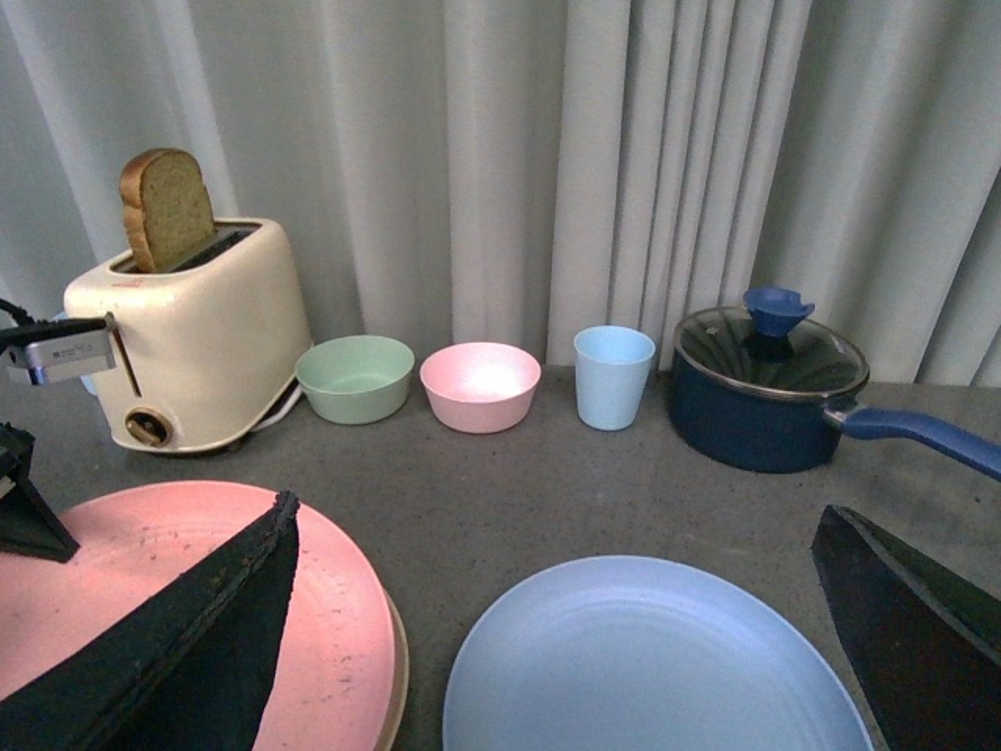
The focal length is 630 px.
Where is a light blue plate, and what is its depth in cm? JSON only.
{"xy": [623, 653], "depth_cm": 38.2}
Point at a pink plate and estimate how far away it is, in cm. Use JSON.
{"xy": [141, 535], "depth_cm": 40.8}
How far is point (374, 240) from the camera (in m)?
0.643
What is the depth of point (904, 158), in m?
0.581
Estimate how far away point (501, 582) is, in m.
0.437
